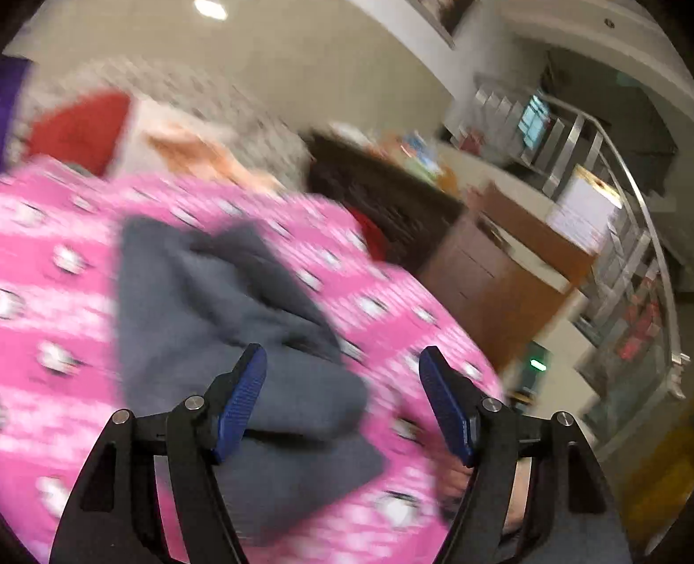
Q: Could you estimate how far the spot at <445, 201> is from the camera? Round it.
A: About 84 cm from the camera.
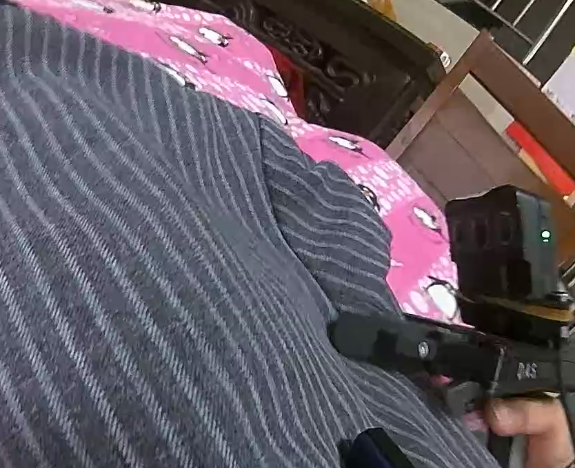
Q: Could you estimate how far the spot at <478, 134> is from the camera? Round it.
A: About 71 cm from the camera.
